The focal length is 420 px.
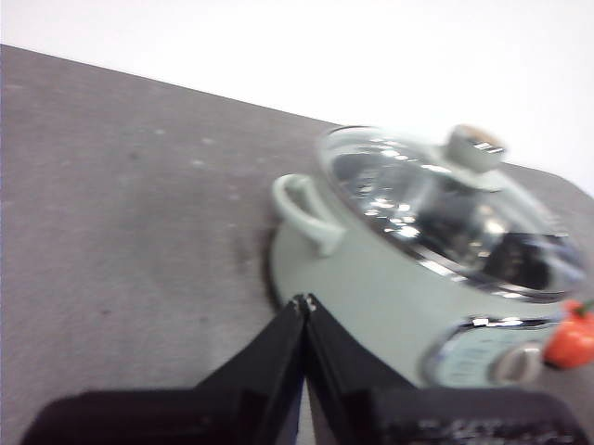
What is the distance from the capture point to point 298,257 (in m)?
0.34

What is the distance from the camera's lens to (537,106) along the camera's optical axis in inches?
37.45

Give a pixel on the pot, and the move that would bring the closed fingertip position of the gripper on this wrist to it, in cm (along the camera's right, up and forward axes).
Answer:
[371,288], offset (4.7, -1.8, 15.5)

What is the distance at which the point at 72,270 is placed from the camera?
34.0 centimetres

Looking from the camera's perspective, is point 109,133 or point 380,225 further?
point 109,133

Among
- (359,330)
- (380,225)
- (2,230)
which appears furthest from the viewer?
(2,230)

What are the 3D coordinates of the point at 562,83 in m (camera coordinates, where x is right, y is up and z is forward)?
(0.566, 0.304, 0.924)

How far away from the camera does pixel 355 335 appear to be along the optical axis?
1.007ft

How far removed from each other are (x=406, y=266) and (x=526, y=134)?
2.921 ft

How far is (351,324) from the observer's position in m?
0.31

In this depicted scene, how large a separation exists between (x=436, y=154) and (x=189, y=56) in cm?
53.8

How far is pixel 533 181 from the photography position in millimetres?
999

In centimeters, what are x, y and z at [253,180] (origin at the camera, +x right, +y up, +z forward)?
(-6.6, 5.7, 55.9)

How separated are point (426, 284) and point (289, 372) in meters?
0.19

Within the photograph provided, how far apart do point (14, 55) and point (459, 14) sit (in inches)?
29.40

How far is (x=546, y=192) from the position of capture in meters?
0.97

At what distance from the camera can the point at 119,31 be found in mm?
668

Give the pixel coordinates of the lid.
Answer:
(445, 209)

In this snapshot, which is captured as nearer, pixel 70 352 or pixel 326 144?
pixel 70 352
